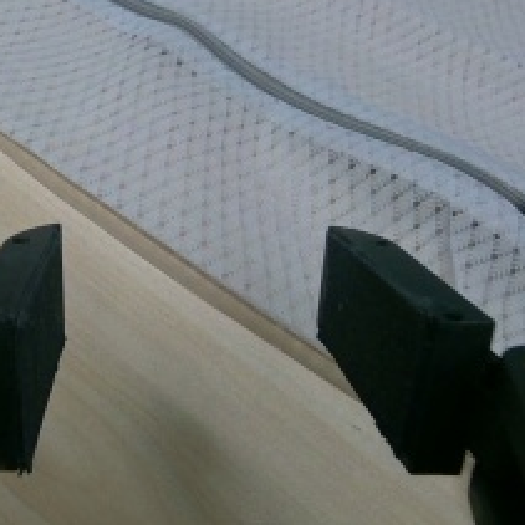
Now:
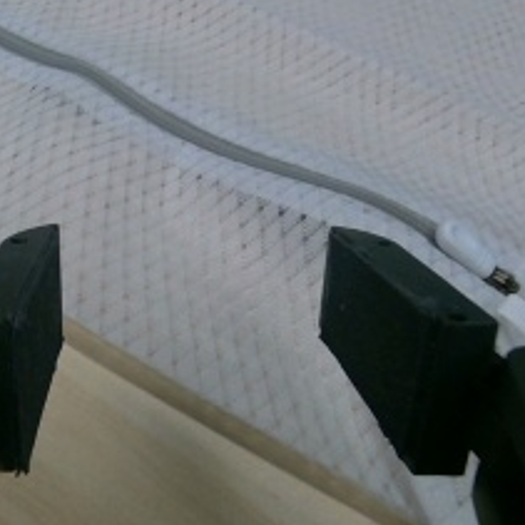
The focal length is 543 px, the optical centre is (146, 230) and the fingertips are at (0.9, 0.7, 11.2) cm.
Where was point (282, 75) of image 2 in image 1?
[372, 45]
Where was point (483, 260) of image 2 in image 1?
out of view
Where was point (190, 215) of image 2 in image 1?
[282, 167]
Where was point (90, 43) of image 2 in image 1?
out of view
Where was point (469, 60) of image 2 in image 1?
out of view
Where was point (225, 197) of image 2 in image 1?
[317, 154]
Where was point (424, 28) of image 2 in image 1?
[514, 11]
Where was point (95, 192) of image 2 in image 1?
[196, 137]
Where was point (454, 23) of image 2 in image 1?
out of view
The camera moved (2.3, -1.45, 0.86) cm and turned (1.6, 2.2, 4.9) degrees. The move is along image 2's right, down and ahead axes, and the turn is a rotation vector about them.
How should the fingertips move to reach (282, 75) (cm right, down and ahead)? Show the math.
Match in image 1: (372, 45)
Lens distortion: small
Without the rotation = (372, 45) rotated by (-1.6, -2.2, -4.9) degrees = (330, 47)
Parallax in x = 330 - 282 = 48 px
Pixels from centre = 330 - 146 = 184 px
Depth = (focal length · move right - pixels from centre · move ahead) / parallax = (543 · 2.3 - 184 · 0.86) / 48 = (1248.9 - 158.24) / 48 = 1090.66 / 48 = 22.7 cm
Right of the camera = (x - centre x) · depth / focal length = (282 - 146) · 22.7 / 543 = 5.7 cm
Down from the camera = (y - centre y) · depth / focal length = (75 - 230) · 22.7 / 543 = -6.5 cm
From the fingertips = (right, down, depth) - fingertips = (5.7, -6.5, 22.7) - (0.9, 0.7, 11.2) = (4.8, -7.2, 11.5) cm
Between the fingers? no
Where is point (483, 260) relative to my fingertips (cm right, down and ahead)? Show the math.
Match in image 1: out of view, so can't triangulate
Estimated depth ≈ 16.5 cm
Right of the camera ≈ 10.4 cm
Down from the camera ≈ 0.9 cm
From the fingertips = (right, down, depth) - fingertips = (10.4, 0.9, 16.5) - (0.9, 0.7, 11.2) = (9.5, 0.2, 5.3) cm
Between the fingers? no
